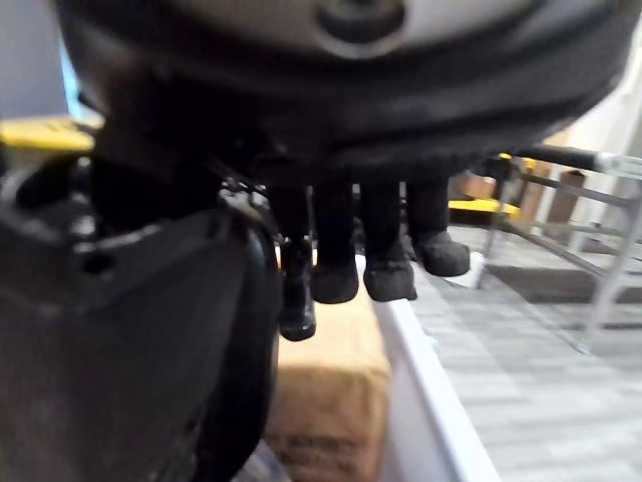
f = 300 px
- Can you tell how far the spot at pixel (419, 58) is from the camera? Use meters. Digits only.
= 0.044
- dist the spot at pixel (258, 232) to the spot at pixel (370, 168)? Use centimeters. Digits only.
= 3.2
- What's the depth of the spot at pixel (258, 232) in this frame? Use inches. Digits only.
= 2.9
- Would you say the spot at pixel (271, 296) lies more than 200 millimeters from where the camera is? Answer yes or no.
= No
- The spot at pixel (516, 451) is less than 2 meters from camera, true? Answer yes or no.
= Yes
